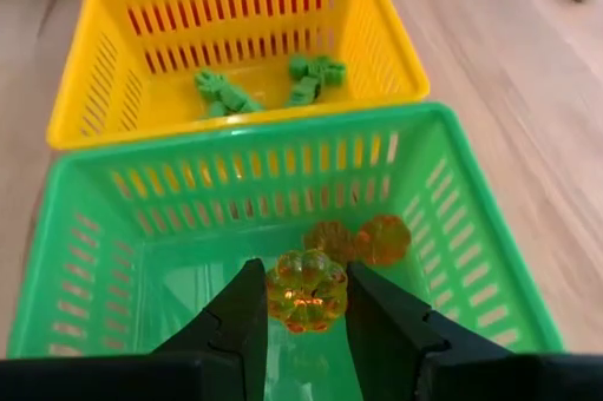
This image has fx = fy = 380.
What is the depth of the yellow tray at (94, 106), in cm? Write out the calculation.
Real span ≈ 15.2 cm
Edges: (63, 76), (404, 30)
Apparent span = √((404 − 63)² + (76 − 30)²) = 344 px
Depth = focal length × real span / apparent span = 380 × 15.2 / 344 = 16.8 cm
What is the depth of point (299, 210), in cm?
17.9
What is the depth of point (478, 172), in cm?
12.7
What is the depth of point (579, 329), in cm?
15.2
